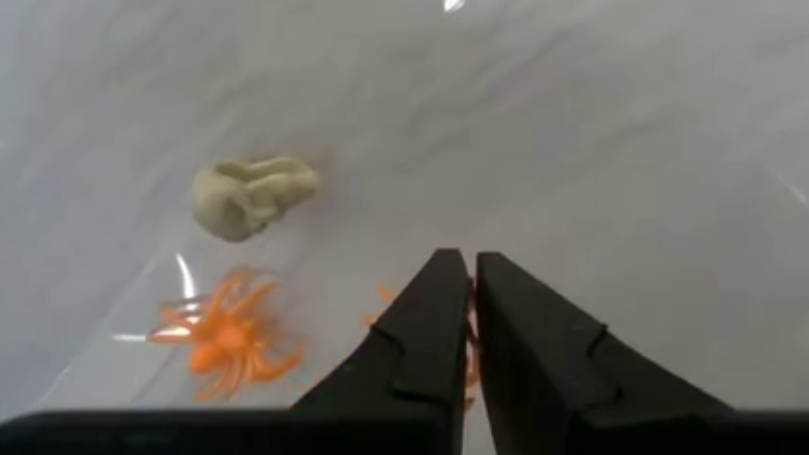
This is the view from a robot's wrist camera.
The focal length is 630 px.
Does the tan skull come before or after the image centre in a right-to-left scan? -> after
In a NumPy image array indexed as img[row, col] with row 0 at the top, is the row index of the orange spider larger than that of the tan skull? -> yes
